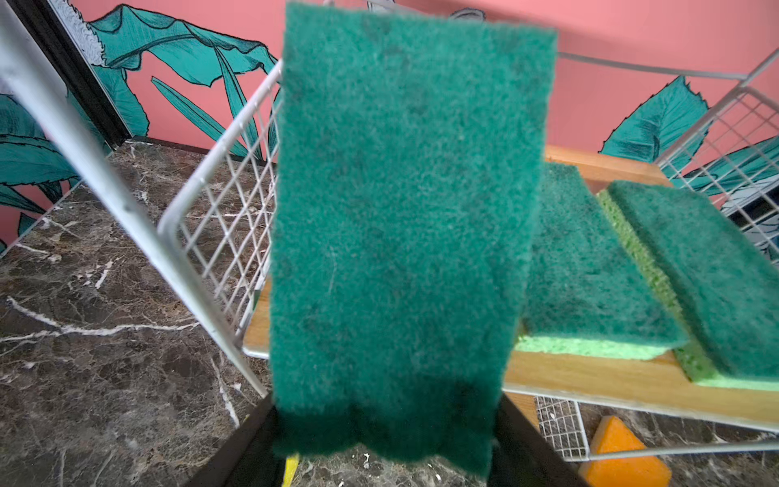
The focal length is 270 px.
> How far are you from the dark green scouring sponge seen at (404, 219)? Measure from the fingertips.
6.1 cm in a straight line.
